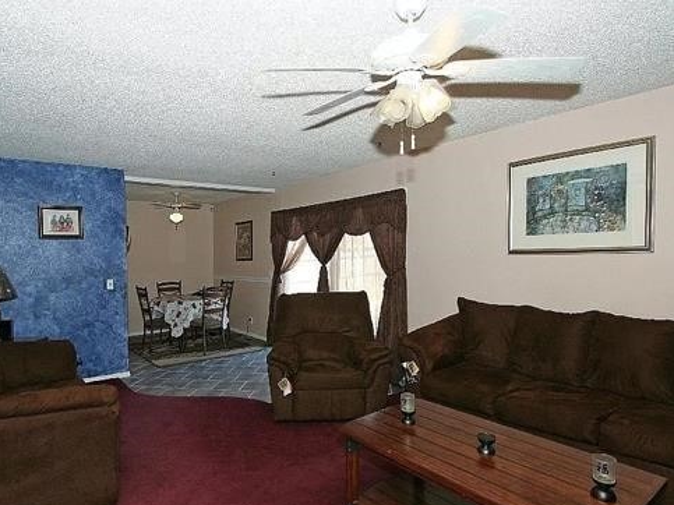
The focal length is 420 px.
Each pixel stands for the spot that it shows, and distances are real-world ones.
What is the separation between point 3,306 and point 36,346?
147cm

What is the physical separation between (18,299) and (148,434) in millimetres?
2489

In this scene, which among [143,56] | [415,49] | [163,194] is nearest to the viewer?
[415,49]

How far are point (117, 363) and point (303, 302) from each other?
2626 millimetres

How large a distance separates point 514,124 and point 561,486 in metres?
3.11

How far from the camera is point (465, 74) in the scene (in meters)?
1.96

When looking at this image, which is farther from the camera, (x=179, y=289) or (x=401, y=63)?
(x=179, y=289)

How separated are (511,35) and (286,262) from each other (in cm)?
491

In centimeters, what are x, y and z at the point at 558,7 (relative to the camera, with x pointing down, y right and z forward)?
(-113, 102, 206)

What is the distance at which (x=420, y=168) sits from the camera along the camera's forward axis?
473 centimetres

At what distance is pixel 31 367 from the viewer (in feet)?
10.8

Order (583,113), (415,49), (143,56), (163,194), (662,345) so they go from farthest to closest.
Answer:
(163,194) → (583,113) → (662,345) → (143,56) → (415,49)

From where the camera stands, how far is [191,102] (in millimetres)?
3004

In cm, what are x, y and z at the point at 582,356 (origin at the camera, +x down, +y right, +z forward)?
(78, 182, 323)

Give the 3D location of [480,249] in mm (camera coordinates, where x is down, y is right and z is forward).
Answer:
(-28, 1398, 4228)

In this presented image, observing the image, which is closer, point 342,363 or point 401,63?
point 401,63

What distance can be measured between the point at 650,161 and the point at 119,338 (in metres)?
5.67

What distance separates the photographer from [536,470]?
1.95m

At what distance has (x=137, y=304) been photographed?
7.83 m

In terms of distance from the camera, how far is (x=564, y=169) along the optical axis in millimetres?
3664

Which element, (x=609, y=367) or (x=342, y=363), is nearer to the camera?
(x=609, y=367)

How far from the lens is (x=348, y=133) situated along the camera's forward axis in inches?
156

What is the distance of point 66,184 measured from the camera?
188 inches
